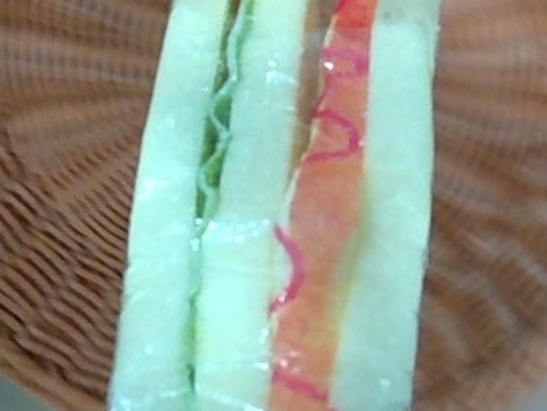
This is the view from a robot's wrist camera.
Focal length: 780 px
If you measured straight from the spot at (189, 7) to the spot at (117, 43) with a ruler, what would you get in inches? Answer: 5.9 in
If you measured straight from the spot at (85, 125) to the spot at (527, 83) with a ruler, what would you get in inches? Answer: 6.6 in
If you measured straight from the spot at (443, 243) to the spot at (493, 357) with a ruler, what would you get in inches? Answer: 1.9 in
